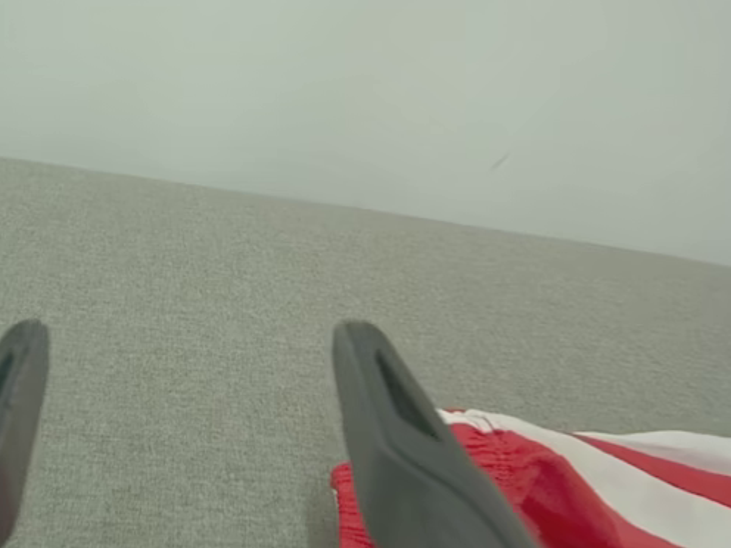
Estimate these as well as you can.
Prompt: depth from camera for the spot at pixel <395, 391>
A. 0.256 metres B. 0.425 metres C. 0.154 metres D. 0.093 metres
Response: D. 0.093 metres

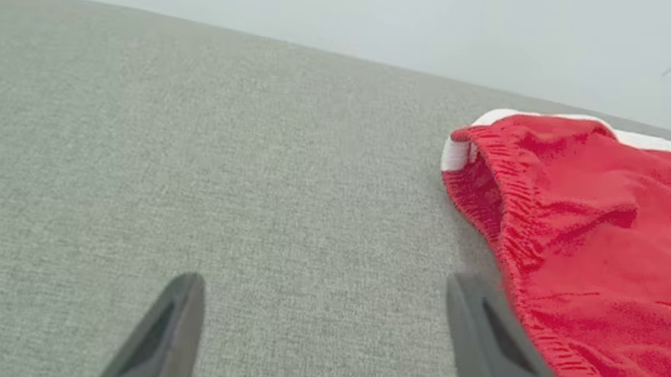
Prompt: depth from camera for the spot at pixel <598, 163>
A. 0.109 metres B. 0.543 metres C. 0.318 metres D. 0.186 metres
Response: C. 0.318 metres

